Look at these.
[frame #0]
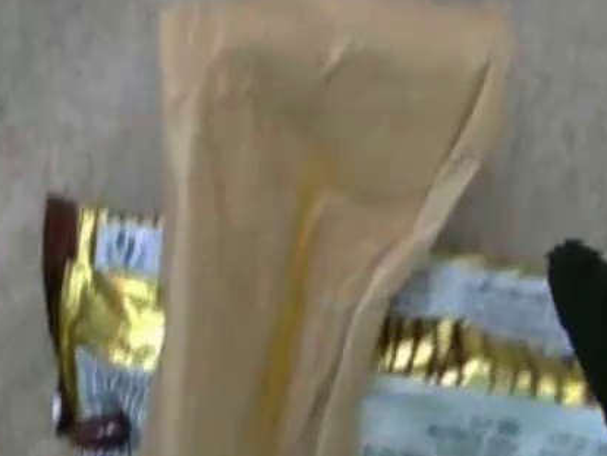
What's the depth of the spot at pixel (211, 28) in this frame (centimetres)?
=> 13.2 cm
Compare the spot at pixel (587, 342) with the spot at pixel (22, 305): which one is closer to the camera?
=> The spot at pixel (587, 342)
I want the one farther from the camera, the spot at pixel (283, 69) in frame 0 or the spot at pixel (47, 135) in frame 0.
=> The spot at pixel (47, 135) in frame 0
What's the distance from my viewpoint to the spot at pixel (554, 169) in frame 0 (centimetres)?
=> 20.0 cm
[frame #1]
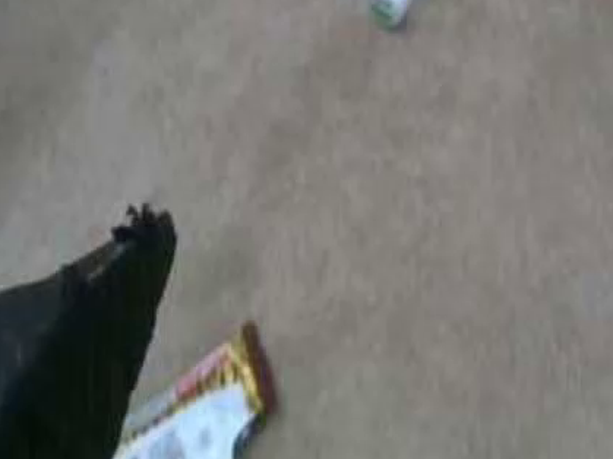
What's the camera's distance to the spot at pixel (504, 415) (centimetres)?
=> 35.3 cm
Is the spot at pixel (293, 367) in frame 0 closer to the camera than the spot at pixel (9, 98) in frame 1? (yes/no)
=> Yes
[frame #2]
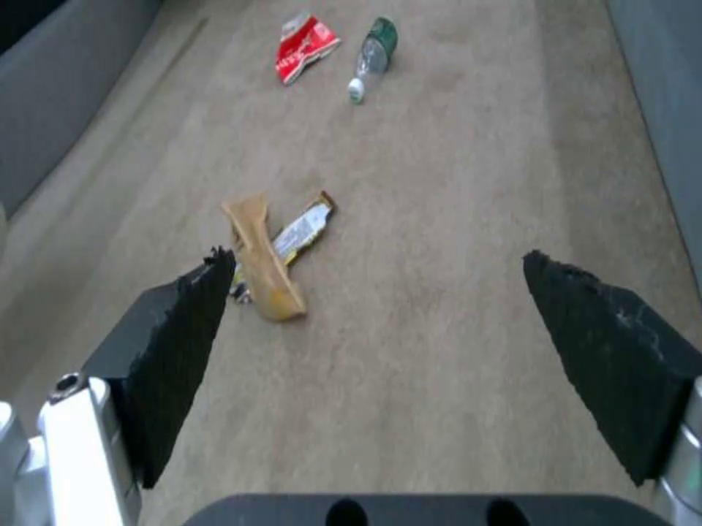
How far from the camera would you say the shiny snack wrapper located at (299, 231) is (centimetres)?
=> 55.1 cm
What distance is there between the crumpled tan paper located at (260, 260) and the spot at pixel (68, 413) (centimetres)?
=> 42.2 cm
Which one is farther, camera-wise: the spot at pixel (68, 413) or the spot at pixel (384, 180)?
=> The spot at pixel (384, 180)
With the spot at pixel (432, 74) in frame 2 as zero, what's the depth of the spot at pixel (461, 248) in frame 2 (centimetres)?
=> -21.9 cm
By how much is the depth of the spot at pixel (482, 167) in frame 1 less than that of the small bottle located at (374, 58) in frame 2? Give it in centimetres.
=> 27.9 cm
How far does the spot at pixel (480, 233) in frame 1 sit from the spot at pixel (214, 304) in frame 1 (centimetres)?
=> 16.2 cm
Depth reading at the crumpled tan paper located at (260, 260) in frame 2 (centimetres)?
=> 47.9 cm
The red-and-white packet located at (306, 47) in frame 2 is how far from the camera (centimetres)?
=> 84.4 cm
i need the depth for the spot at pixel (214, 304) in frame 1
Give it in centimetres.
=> 43.7 cm
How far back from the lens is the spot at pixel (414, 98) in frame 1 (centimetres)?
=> 47.2 cm
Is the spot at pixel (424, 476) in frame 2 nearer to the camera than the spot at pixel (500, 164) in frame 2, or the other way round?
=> The spot at pixel (424, 476) in frame 2
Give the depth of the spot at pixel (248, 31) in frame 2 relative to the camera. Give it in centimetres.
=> 104.0 cm
